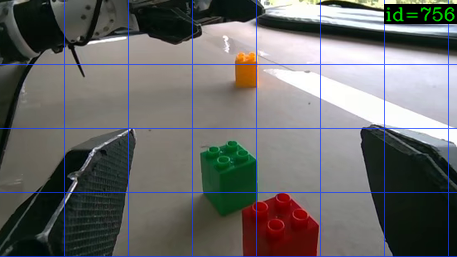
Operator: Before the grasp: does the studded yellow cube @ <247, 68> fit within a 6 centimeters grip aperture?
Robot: Yes
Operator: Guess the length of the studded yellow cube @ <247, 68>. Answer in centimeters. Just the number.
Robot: 4.6
